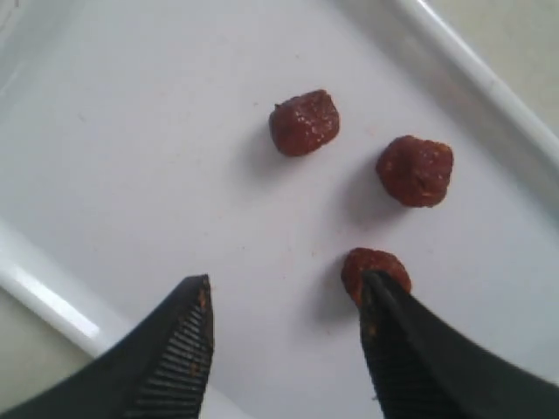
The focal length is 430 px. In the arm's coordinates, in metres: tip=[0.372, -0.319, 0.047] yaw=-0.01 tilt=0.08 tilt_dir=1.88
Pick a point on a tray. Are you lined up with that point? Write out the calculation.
Tray: at (144, 179)
Going straight down, the gripper lands at: (285, 224)
Gap right in the image: about -0.058 m
Gap up in the image: about 0.018 m
Image right, in the arm's axes = (cos(yaw), sin(yaw)) = (cos(-0.01), sin(-0.01)) = (1.000, -0.010)
Image up, in the arm's axes = (-sin(yaw), cos(yaw)) = (0.010, 1.000)
Move = gap right * image right + gap up * image up = -0.058 * (1.000, -0.010) + 0.018 * (0.010, 1.000) = (-0.058, 0.019) m
Target = tip + move = (0.372, -0.319) + (-0.058, 0.019) = (0.314, -0.300) m
Distance to move = sqrt((-0.058)^2 + 0.019^2) = 0.061 m
Lined up (within 0.02 m)? 0.061 >= 0.02, so no
